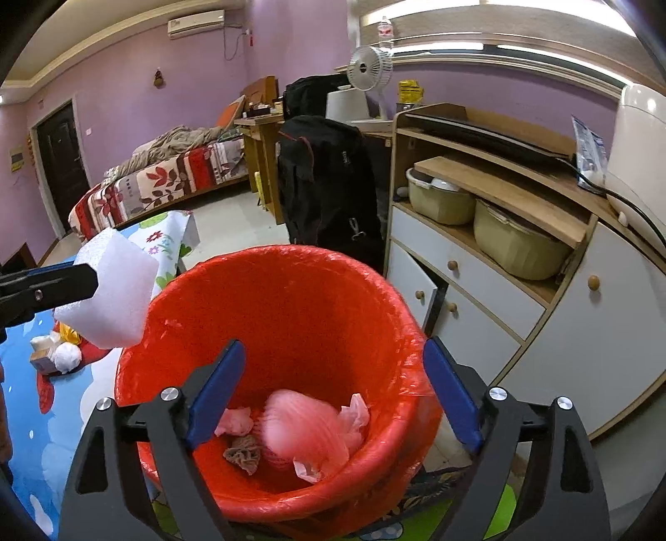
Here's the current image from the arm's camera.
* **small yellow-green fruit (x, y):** Not found
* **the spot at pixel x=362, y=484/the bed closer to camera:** The spot at pixel x=362, y=484
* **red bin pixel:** x=291, y=291
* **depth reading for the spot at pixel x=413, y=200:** 601 mm
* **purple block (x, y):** No purple block in this image
